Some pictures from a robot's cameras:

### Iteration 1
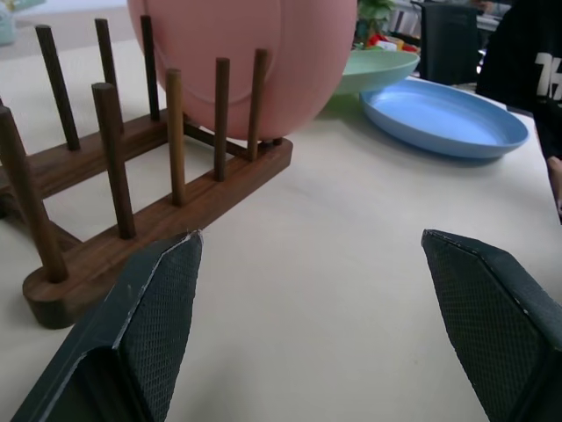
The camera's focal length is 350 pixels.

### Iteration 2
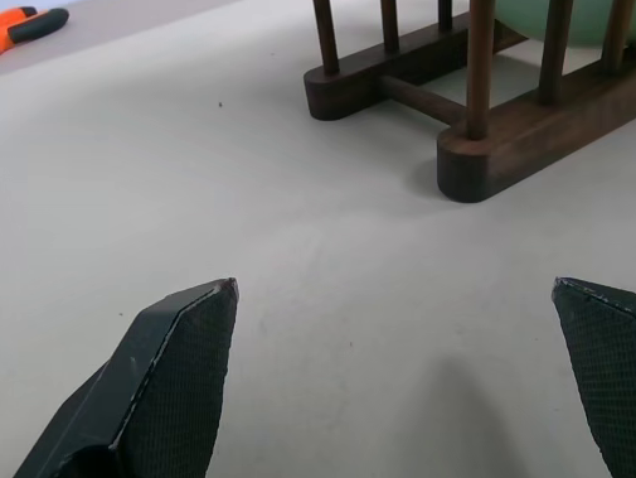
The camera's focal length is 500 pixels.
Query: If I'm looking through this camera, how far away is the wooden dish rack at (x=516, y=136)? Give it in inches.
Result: 6.7
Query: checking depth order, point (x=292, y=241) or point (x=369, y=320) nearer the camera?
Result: point (x=369, y=320)
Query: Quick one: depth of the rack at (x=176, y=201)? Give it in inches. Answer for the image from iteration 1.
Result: 8.0
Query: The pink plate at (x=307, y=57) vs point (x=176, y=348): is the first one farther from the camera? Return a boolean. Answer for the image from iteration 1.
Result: True
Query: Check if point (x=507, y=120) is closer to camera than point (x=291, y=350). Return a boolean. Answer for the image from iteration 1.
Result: False
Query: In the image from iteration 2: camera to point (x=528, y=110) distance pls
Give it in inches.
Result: 7.2
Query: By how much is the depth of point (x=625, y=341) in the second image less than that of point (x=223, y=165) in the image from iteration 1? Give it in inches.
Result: 6.1
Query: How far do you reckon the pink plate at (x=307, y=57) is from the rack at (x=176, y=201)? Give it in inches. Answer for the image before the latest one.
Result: 4.6
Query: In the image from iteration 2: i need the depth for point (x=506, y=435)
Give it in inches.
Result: 4.2
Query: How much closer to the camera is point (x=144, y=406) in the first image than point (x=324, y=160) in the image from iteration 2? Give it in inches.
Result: 5.9
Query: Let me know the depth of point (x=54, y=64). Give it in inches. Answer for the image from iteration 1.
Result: 8.2
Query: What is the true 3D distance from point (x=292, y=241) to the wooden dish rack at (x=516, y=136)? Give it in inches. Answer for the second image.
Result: 3.4
